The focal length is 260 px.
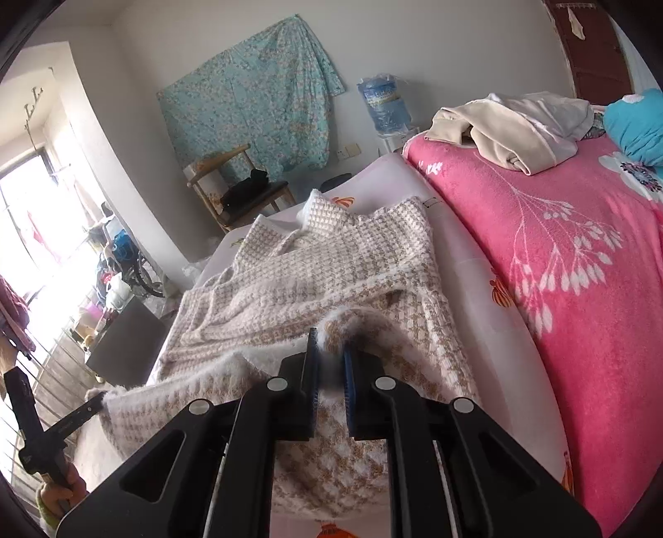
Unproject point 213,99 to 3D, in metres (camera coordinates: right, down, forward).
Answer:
(-0.845, -1.283, 1.412)

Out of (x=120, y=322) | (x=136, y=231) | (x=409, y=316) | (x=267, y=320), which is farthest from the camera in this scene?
(x=136, y=231)

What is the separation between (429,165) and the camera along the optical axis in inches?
18.45

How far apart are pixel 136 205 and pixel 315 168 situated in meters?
1.295

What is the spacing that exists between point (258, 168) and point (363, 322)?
1.935 metres

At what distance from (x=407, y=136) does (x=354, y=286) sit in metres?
1.534

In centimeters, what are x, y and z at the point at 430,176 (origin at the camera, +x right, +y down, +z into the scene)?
(20.5, -19.5, 45.6)

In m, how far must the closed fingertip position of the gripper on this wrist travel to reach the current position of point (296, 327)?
0.167

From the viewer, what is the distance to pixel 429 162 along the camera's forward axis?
0.470 metres

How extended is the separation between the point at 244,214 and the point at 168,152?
43.65 inches

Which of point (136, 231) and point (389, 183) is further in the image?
point (136, 231)

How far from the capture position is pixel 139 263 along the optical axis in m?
1.688

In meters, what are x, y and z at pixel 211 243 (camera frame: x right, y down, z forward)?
(-0.891, -0.231, 1.787)

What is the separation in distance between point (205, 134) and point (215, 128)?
9.6 cm

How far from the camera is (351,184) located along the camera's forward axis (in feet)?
2.050

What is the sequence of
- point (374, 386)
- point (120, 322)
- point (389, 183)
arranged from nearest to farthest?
point (374, 386) < point (389, 183) < point (120, 322)

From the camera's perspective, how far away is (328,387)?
0.102 meters

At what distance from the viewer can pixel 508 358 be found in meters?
0.167

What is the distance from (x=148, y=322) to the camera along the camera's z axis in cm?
125.1

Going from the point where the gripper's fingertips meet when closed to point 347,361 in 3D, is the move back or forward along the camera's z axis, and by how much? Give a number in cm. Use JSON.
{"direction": "back", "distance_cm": 3.5}

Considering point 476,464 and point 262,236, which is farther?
point 262,236

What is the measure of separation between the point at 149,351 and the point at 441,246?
1630mm

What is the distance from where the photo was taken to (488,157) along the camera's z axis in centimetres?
36.3

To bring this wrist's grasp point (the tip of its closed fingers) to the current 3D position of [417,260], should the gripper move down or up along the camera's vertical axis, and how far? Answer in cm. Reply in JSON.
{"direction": "up", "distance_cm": 5.1}

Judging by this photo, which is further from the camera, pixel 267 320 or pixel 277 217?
pixel 277 217

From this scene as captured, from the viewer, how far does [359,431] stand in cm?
6.7

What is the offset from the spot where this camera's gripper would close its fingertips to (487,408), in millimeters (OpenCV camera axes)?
(120, 66, 17)
